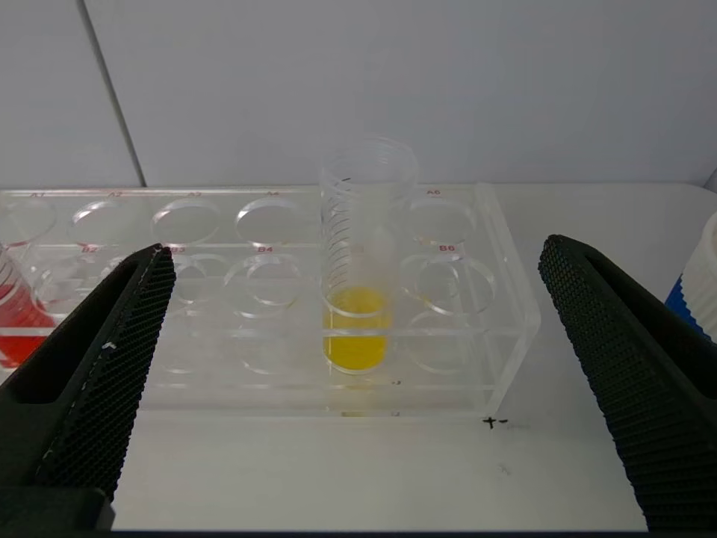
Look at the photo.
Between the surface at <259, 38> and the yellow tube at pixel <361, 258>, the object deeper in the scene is the surface at <259, 38>.
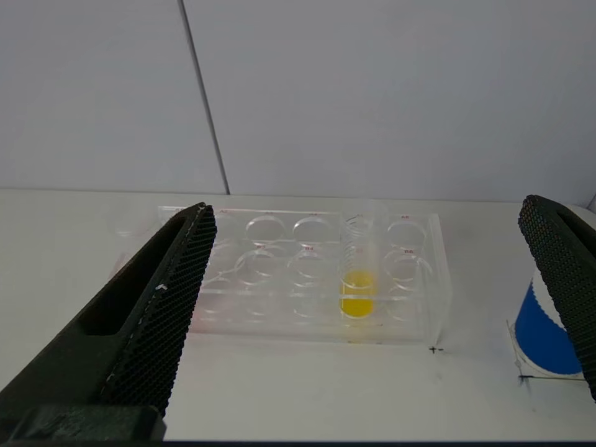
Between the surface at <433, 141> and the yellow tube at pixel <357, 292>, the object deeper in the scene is the surface at <433, 141>.
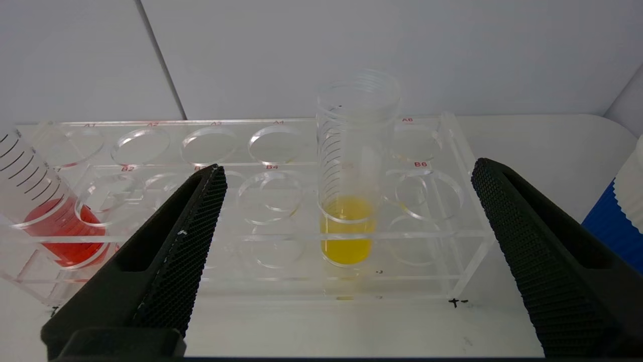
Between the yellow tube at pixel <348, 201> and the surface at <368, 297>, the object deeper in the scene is the surface at <368, 297>.
